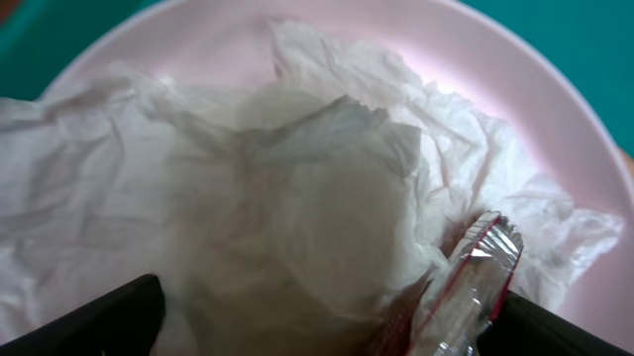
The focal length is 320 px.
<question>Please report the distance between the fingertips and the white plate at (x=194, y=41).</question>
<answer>8.0 centimeters</answer>
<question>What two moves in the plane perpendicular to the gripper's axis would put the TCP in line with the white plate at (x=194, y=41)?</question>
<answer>left: 3.3 centimeters, up: 6.8 centimeters</answer>
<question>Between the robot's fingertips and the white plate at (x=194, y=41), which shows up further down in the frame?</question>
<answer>the robot's fingertips</answer>
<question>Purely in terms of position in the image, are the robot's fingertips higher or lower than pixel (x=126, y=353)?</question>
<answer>higher</answer>
